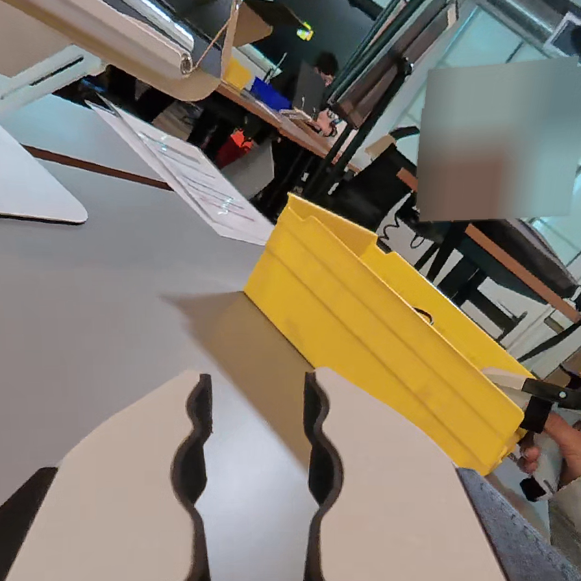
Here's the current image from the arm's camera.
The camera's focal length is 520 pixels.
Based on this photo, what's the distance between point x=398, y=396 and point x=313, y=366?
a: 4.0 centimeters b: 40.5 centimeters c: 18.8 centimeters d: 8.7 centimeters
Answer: d
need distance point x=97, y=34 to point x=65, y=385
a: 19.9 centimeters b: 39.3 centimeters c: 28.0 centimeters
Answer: a
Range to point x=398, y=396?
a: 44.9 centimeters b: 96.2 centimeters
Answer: a
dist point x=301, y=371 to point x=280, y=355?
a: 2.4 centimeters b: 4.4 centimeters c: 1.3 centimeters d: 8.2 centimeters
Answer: a
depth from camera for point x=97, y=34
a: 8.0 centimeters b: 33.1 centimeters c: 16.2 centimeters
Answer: b
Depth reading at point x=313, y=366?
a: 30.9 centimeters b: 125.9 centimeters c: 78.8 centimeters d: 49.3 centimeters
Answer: d
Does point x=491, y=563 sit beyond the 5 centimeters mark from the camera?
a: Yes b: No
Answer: a
